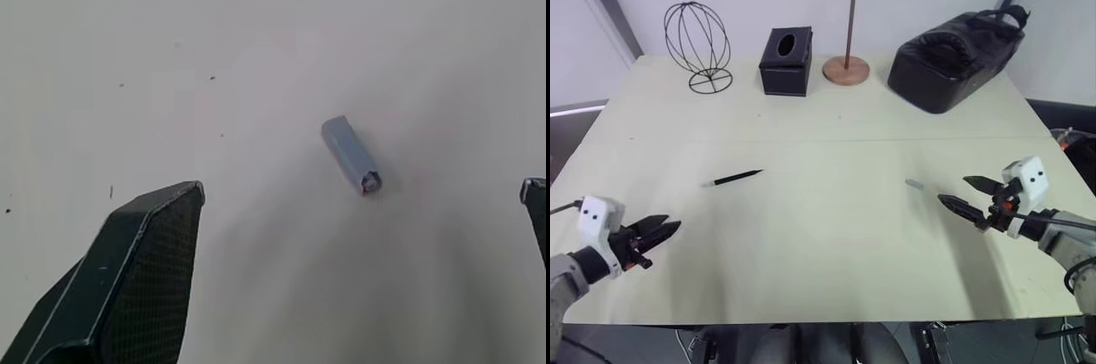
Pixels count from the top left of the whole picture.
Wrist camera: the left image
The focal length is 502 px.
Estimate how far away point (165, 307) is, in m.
0.077
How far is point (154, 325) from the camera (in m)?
0.072
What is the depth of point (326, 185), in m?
0.169
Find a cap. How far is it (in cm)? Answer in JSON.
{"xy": [350, 154], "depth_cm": 16.8}
